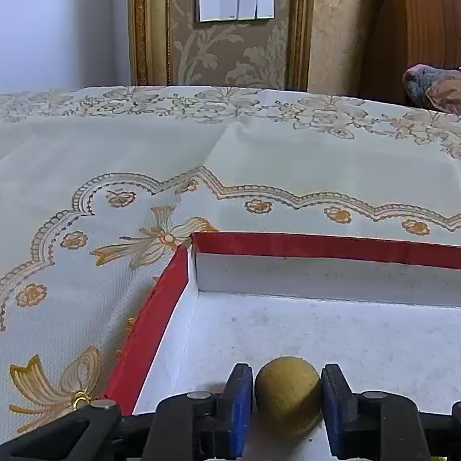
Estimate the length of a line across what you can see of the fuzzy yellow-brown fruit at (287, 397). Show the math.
Actual size ≈ 2.7 cm
Endpoints: (287, 356), (287, 436)
Size in pixels = 436 - 356 = 80 px
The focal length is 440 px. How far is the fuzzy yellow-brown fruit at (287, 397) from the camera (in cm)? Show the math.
Distance = focal length · actual size / size in pixels = 440 · 2.7 / 80 = 14.8 cm
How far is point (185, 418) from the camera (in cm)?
8.8
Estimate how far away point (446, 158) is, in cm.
37.6
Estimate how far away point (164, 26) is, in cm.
66.9
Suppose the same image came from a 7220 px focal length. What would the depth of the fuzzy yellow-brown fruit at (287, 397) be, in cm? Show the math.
Distance = focal length · actual size / size in pixels = 7220 · 2.7 / 80 = 243.7 cm
